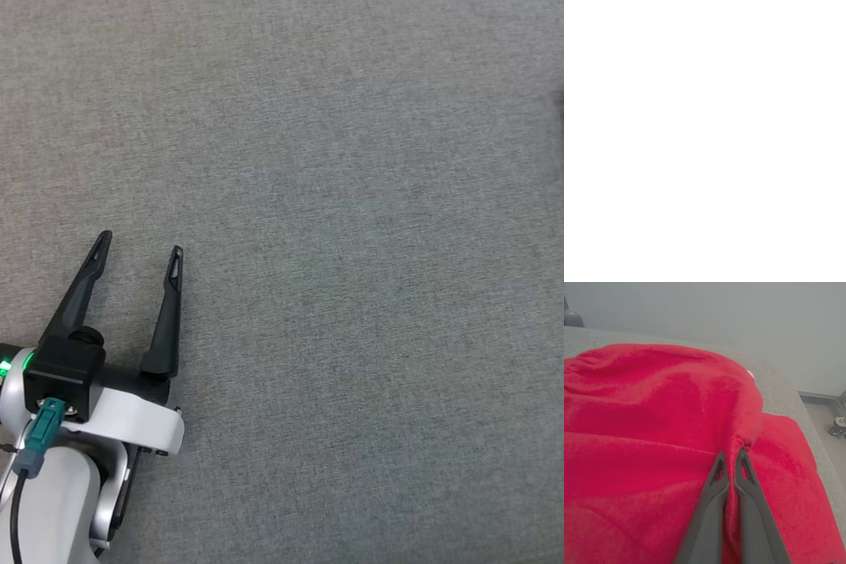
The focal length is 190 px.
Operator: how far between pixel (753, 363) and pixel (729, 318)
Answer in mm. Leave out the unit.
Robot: 260
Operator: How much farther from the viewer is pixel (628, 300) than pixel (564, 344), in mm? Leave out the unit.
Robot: 218
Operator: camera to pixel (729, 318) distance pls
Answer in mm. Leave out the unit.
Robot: 504
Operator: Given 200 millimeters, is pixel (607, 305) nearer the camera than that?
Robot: no
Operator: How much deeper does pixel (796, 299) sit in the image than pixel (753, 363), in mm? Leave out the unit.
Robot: 157
